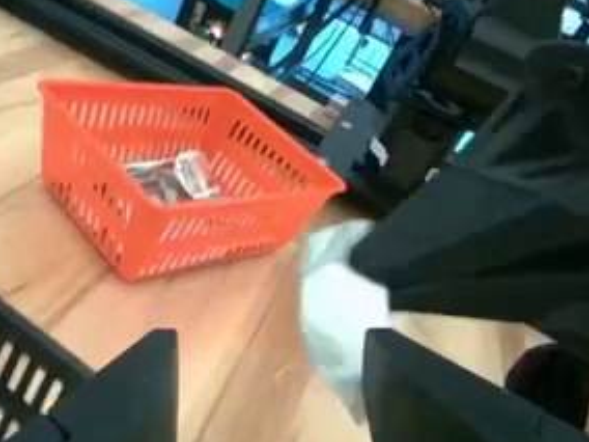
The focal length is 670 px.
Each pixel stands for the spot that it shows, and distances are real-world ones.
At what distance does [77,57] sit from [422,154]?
287 millimetres

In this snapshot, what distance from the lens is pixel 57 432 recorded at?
6.7 centimetres

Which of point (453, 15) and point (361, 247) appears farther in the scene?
point (453, 15)

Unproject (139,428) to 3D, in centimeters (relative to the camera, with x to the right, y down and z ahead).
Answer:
(-1.7, 2.3, 7.2)

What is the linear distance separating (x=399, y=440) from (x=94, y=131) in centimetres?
33.5

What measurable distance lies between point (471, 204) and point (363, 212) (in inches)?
15.68

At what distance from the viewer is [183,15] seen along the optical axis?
100.32 inches

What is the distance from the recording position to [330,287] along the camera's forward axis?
0.428ft

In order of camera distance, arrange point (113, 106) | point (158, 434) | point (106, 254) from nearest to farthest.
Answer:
point (158, 434) < point (106, 254) < point (113, 106)

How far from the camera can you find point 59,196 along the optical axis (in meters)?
0.360

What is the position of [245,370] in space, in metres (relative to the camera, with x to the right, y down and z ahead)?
(-0.025, 0.073, 0.327)

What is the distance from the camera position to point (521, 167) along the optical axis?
0.478 feet

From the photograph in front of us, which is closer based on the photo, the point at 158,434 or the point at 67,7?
the point at 158,434

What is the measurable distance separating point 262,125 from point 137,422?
15.19 inches

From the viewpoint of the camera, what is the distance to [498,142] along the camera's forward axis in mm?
150

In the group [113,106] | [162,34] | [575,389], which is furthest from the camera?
[162,34]

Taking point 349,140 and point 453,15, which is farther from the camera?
point 349,140

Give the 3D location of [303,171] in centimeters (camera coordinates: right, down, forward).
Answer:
(0.4, -3.1, 43.1)

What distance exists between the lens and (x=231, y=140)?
18.23 inches

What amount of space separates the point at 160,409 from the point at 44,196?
1.017ft

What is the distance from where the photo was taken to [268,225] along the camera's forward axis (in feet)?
1.272

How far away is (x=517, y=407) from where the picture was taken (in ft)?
0.261

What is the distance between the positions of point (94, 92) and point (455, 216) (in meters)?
0.287
